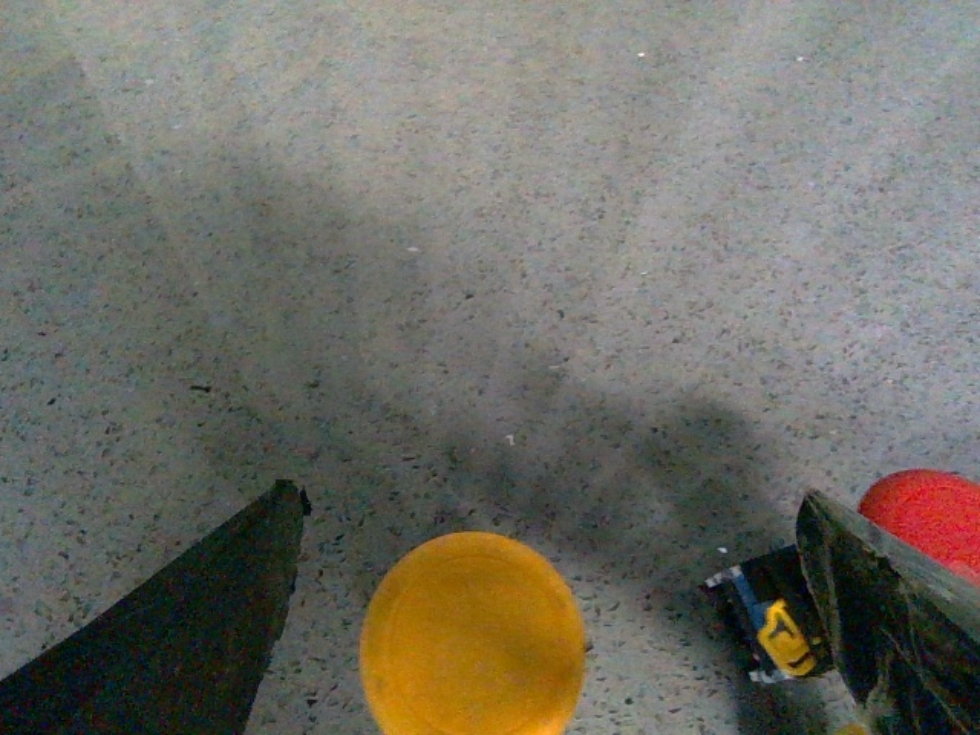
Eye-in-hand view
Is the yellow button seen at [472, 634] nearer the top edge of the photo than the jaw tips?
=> No.
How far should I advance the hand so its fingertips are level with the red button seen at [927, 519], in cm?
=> 1.0 cm.
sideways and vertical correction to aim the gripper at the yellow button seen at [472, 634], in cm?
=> Left 1.2 cm, then down 1.5 cm.
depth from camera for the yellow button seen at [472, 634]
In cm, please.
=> 9.8 cm.
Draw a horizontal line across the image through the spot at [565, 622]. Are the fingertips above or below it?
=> Above.
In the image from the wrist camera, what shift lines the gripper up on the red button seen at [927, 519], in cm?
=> Right 7.6 cm, then down 1.3 cm.
